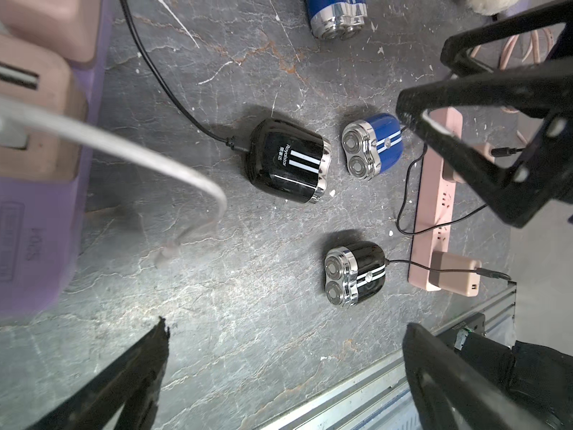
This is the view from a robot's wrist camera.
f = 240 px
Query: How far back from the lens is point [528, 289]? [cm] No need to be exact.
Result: 58 cm
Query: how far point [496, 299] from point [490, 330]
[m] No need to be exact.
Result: 0.06 m
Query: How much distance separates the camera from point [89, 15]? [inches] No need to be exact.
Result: 3 in
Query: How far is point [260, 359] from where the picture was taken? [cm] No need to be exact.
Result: 21 cm
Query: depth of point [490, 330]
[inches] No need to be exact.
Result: 20 in
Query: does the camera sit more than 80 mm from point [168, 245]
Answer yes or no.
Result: yes
